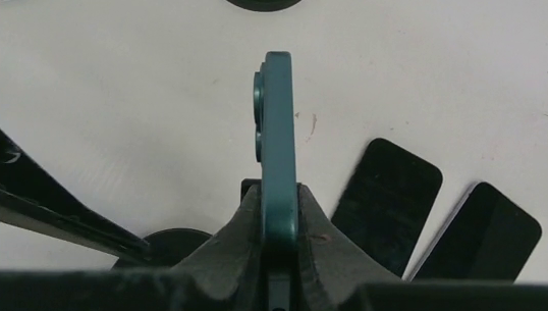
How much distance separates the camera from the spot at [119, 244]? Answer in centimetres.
19.3
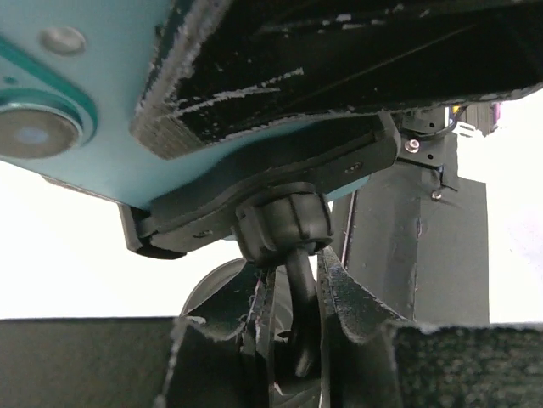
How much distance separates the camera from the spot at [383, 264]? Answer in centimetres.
30.7
